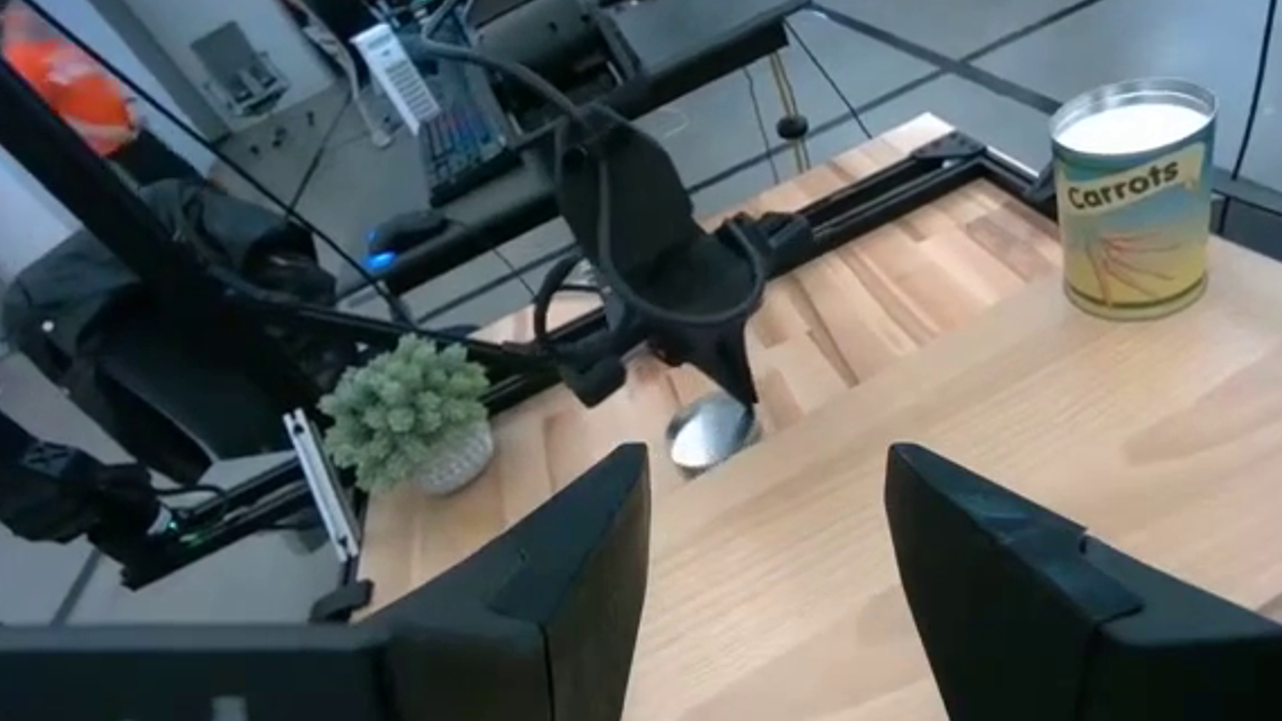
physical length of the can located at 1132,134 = 5 inches
